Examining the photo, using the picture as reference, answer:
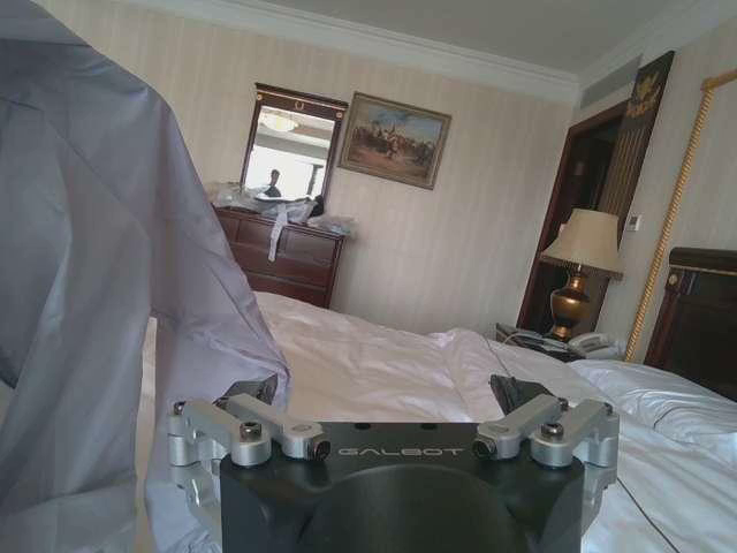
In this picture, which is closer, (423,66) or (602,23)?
(602,23)

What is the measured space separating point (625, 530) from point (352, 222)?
312.5 centimetres

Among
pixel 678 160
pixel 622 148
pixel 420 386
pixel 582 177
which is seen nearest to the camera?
pixel 420 386

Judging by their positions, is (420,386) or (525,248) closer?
(420,386)

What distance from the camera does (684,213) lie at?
2082mm

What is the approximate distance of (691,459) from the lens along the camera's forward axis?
2.919 ft

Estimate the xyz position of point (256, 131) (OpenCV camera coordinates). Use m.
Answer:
(-0.861, -1.194, 3.624)

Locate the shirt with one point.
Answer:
(104,300)

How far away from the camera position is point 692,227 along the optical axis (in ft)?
6.599

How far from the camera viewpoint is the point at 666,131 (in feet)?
7.721

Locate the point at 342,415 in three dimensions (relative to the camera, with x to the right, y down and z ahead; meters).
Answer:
(-0.040, 0.267, 0.887)

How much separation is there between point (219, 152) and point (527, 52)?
2541 mm

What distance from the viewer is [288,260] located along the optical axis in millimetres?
3313

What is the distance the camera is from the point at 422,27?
334.4 cm

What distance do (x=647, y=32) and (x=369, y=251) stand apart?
7.742ft

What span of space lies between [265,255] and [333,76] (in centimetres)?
157.0

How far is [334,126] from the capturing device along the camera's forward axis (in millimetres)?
3619

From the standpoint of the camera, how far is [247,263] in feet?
10.836
